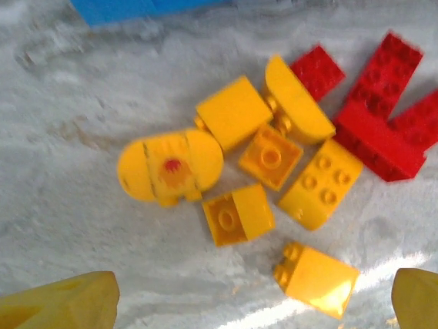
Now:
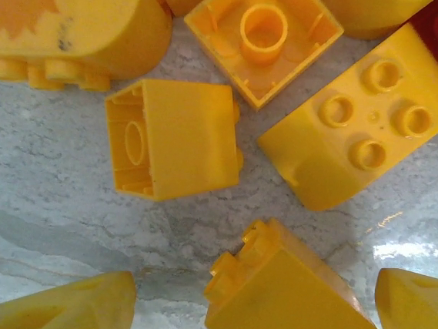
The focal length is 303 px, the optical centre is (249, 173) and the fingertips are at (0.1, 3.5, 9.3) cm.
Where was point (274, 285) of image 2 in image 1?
[308, 265]
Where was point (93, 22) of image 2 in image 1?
[207, 174]
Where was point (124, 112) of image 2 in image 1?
[216, 207]
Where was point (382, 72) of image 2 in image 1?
[324, 161]
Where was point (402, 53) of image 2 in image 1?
[330, 150]
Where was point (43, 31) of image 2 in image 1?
[187, 183]
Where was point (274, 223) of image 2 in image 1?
[297, 242]
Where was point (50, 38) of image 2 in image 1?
[190, 184]
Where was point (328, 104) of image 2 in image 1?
[306, 180]
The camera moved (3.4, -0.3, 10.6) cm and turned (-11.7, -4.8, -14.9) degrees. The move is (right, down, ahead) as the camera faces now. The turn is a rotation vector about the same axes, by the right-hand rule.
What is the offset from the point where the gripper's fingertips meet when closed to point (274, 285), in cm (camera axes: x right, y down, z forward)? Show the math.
Match in image 1: (308, 265)
Lens distortion: small
With the camera's turn undone = (308, 265) rotated by (11.7, 4.8, 14.9) degrees = (314, 217)
Shift in y = 217 − 285 = -68 px
Pixels from centre = 217 − 173 = 44 px
Depth = (focal length × move down − pixels from centre × move ahead) / shift = (303 × (-0.3) − 44 × 10.6) / (-68) = (-90.9 − 466.4) / (-68) = -557.3 / (-68) = 8.2 cm
Right of the camera = (x − centre x) × depth / focal length = (274 − 249) × 8.2 / 303 = 0.7 cm
Down from the camera = (y − centre y) × depth / focal length = (285 − 173) × 8.2 / 303 = 3.0 cm
Offset = (right, down, depth) − fingertips = (0.7, 3.0, 8.2) − (0.1, 3.5, 9.3) = (0.6, -0.5, -1.1) cm
Between the fingers? yes
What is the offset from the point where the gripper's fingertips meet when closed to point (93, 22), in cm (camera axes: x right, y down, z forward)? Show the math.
Match in image 1: (207, 174)
Lens distortion: small
With the camera's turn undone = (207, 174) rotated by (11.7, 4.8, 14.9) degrees = (241, 104)
Shift in x = 241 − 93 = 148 px
Pixels from centre = 241 − 249 = -8 px
Depth = (focal length × move right − pixels from centre × move ahead) / shift = (303 × 3.4 − (-8) × 10.6) / 148 = (1030.2 − (-84.8)) / 148 = 1115 / 148 = 7.5 cm
Right of the camera = (x − centre x) × depth / focal length = (93 − 249) × 7.5 / 303 = -3.9 cm
Down from the camera = (y − centre y) × depth / focal length = (22 − 173) × 7.5 / 303 = -3.7 cm
Offset = (right, down, depth) − fingertips = (-3.9, -3.7, 7.5) − (0.1, 3.5, 9.3) = (-4.0, -7.2, -1.8) cm
Between the fingers? no
